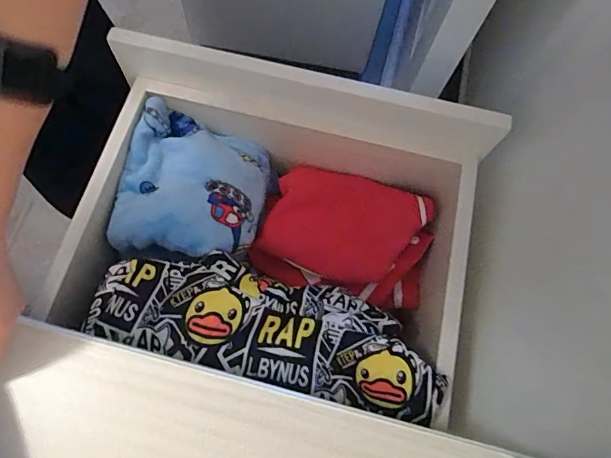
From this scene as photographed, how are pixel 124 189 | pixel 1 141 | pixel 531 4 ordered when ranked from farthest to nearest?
pixel 531 4, pixel 124 189, pixel 1 141

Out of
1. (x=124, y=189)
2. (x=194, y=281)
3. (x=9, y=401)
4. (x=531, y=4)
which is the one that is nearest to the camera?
(x=9, y=401)

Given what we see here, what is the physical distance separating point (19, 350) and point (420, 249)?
46.5cm

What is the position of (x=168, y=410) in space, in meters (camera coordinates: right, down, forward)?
(-0.113, 0.148, 0.340)

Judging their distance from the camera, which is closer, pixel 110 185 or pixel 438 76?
pixel 110 185

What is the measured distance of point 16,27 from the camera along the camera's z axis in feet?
0.799

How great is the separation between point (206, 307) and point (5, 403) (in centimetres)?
19.0

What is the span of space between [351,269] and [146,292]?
0.899 feet

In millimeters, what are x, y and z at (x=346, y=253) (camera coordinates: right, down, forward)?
(57, 35, 597)

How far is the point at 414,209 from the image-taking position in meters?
0.584

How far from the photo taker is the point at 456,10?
0.500m

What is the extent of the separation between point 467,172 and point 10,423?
0.524m

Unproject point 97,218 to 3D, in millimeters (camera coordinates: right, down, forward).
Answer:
(-251, -13, 494)

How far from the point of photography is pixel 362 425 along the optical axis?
1.130ft

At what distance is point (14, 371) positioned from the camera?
334mm

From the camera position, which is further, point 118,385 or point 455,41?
point 455,41

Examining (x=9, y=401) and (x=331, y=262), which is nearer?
(x=9, y=401)

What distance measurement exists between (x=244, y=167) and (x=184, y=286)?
0.188 meters

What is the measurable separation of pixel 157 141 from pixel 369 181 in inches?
11.67

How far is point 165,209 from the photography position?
1.626ft

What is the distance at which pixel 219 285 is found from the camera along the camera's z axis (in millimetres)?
465

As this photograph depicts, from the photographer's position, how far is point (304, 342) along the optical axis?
0.453 m

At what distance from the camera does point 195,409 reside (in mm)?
340
